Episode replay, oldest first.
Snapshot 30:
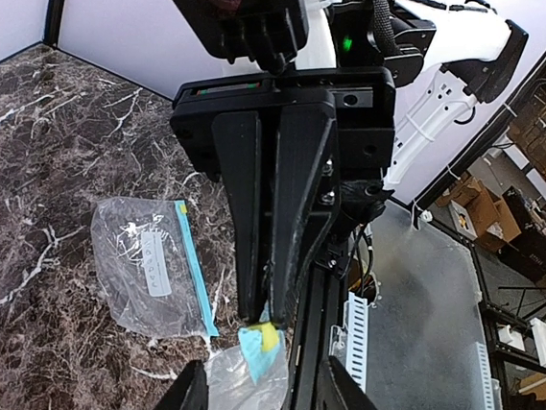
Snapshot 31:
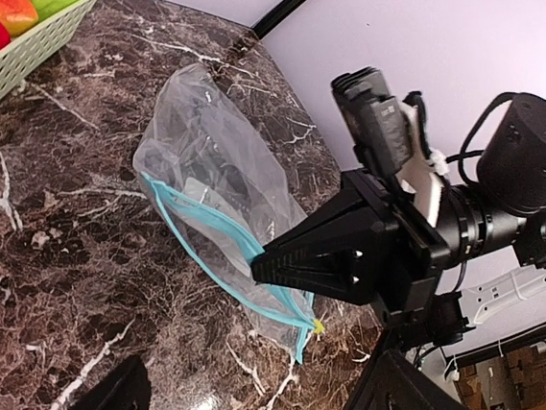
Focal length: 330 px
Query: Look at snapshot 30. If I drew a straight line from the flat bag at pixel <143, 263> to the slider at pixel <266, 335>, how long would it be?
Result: The Euclidean distance from the flat bag at pixel <143, 263> to the slider at pixel <266, 335> measures 0.323 metres.
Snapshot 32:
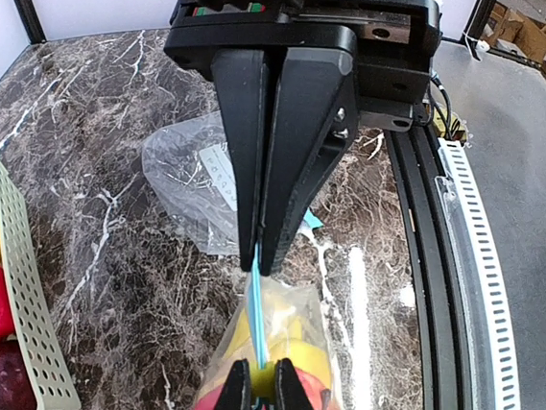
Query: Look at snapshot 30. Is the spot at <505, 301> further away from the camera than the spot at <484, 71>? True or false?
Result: True.
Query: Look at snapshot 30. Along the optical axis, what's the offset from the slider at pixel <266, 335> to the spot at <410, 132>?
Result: The distance from the camera to the spot at <410, 132> exceeds that to the slider at pixel <266, 335> by 0.329 metres.
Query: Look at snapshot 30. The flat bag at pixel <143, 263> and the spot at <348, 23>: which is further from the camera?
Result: Of the flat bag at pixel <143, 263> and the spot at <348, 23>, the camera is farther from the flat bag at pixel <143, 263>.
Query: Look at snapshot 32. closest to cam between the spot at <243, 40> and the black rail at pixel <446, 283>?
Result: Comparing the spot at <243, 40> and the black rail at pixel <446, 283>, the smaller distance from the camera belongs to the spot at <243, 40>.
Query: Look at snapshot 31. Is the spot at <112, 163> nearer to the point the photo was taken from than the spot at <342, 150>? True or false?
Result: True.
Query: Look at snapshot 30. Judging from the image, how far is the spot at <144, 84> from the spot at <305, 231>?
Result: A straight line from the spot at <144, 84> to the spot at <305, 231> would be 0.683 metres long.
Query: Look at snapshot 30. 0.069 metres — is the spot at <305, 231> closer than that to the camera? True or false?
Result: False.
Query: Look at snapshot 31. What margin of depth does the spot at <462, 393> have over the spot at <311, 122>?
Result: The range offset of the spot at <462, 393> beyond the spot at <311, 122> is 1.833 metres.
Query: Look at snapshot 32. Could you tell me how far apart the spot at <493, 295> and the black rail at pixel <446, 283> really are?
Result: distance from the spot at <493, 295> to the black rail at pixel <446, 283> is roughly 0.064 metres
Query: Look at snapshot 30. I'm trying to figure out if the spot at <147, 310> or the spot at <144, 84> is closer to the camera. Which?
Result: Looking at the spot at <147, 310> and the spot at <144, 84>, the camera sits closer to the spot at <147, 310>.
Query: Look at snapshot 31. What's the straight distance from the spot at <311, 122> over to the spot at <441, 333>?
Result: The spot at <441, 333> lies at a distance from the spot at <311, 122> of about 0.501 metres.
